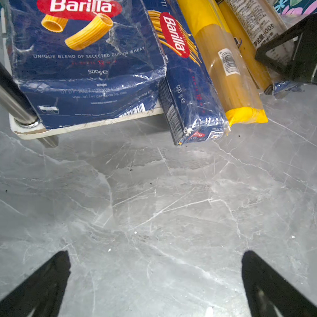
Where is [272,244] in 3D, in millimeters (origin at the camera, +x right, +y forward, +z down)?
(179, 279, 126)

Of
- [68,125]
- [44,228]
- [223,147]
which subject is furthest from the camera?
[223,147]

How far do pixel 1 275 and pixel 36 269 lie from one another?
3.7 cm

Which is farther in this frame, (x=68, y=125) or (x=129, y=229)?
(x=129, y=229)

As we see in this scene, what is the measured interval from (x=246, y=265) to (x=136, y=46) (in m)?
0.206

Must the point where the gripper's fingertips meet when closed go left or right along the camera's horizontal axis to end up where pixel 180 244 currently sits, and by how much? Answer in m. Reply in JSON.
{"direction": "right", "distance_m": 0.033}

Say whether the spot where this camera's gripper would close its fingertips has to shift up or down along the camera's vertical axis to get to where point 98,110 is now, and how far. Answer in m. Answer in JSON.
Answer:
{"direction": "up", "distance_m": 0.099}

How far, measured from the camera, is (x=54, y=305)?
7.9 centimetres

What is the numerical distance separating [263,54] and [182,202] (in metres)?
0.241

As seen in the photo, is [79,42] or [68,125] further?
[68,125]

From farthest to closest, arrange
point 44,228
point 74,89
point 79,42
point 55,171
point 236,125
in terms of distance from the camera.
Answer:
1. point 236,125
2. point 55,171
3. point 44,228
4. point 79,42
5. point 74,89

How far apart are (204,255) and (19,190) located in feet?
0.896

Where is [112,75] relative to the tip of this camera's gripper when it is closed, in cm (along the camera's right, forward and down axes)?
(-4.3, 7.9, -12.7)

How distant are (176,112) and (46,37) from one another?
0.148 m

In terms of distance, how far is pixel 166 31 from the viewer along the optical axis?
237mm

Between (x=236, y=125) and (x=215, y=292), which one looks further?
(x=236, y=125)

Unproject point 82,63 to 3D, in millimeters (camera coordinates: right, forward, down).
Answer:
(-74, 173, -87)

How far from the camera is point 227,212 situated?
28.4 cm

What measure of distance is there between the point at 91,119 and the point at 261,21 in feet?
0.999

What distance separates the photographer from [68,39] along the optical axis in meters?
0.182

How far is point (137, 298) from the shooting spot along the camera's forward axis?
0.225 meters

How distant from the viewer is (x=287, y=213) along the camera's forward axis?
300 millimetres

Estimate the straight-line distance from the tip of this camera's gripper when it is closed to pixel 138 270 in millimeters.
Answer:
169

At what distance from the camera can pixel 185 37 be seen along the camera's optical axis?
247 millimetres

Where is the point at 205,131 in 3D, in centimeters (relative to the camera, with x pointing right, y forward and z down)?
(5.5, 21.2, -3.0)

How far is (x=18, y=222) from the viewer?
229 millimetres

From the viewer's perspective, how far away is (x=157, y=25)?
0.239m
